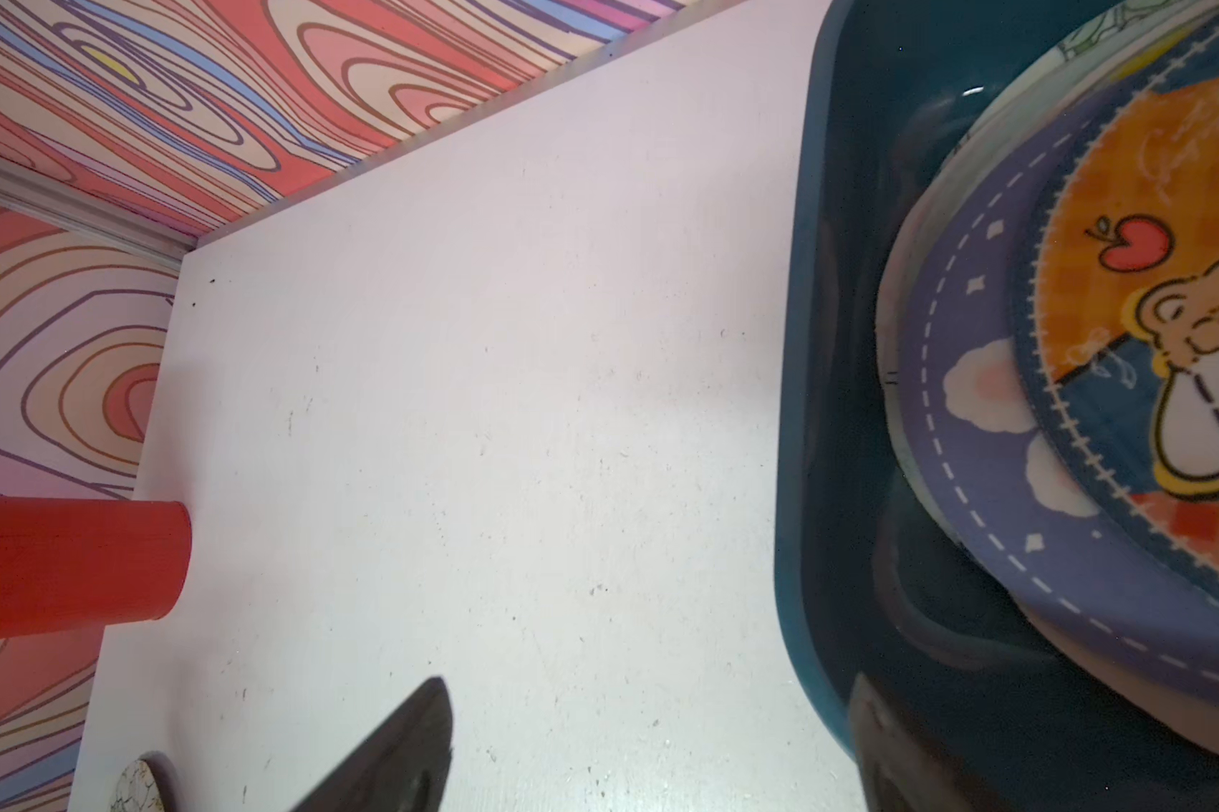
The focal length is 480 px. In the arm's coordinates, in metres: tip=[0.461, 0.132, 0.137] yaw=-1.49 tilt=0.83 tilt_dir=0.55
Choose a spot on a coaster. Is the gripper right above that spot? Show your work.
Coaster: at (1190, 276)
Where the gripper would land: (788, 629)
Offset right in the picture: about 0.124 m
Offset up in the picture: about 0.098 m
Picture right, in the arm's axes = (cos(yaw), sin(yaw)) = (cos(-1.49), sin(-1.49)) = (0.081, -0.997)
Picture up, in the arm's axes = (-sin(yaw), cos(yaw)) = (0.997, 0.081)
Move = offset right * picture right + offset up * picture up = 0.124 * (0.081, -0.997) + 0.098 * (0.997, 0.081) = (0.108, -0.116) m
Target = tip + move = (0.461, 0.132) + (0.108, -0.116) = (0.569, 0.016) m
Distance to move = sqrt(0.108^2 + (-0.116)^2) = 0.158 m
Lined up (within 0.02 m)? 0.158 >= 0.02, so no
